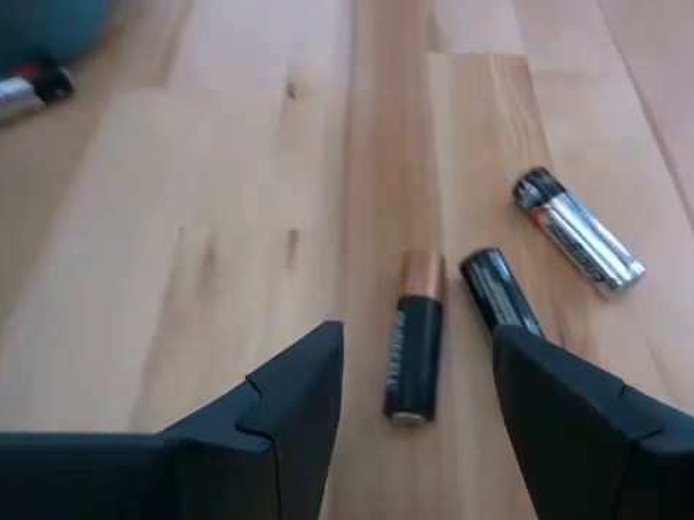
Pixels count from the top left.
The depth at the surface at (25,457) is 37 mm.
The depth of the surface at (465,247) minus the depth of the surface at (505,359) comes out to 63 mm.
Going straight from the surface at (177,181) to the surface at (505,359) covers 134 mm.
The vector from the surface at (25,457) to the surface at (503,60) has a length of 221 mm.
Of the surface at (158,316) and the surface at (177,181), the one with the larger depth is the surface at (177,181).
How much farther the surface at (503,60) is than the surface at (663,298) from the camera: 66 mm.
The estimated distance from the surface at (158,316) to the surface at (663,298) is 157 mm.
